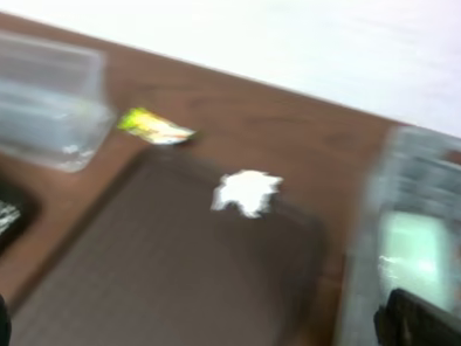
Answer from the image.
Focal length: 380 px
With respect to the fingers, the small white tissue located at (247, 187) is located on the right.
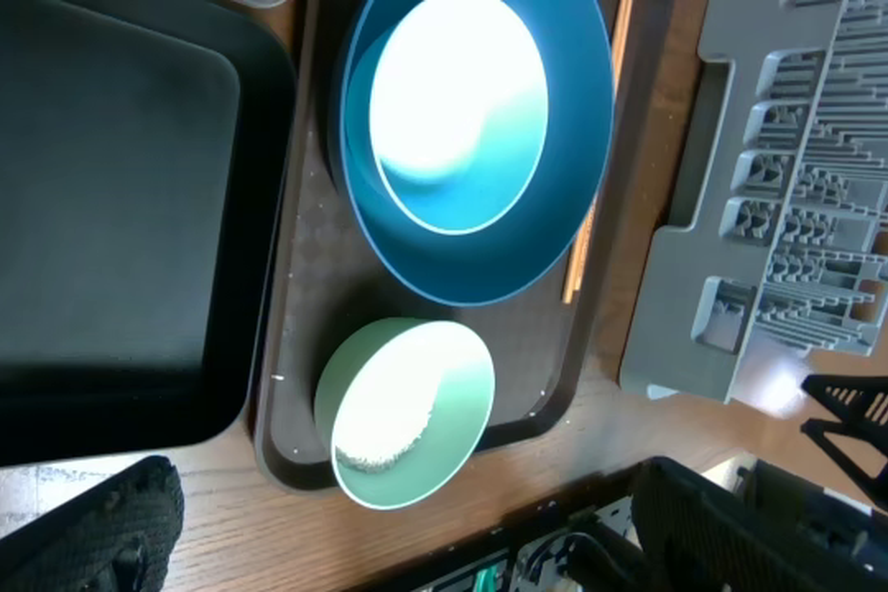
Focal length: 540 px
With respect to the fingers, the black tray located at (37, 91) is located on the left.
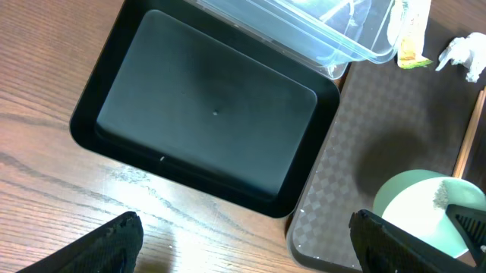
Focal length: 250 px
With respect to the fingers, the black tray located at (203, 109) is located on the left.
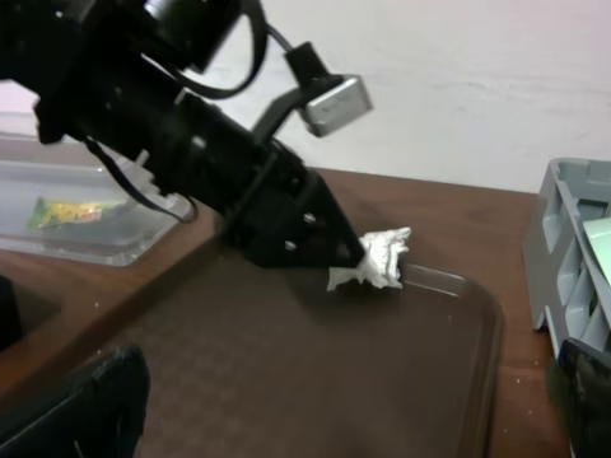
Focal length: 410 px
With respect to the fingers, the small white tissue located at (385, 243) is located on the right.
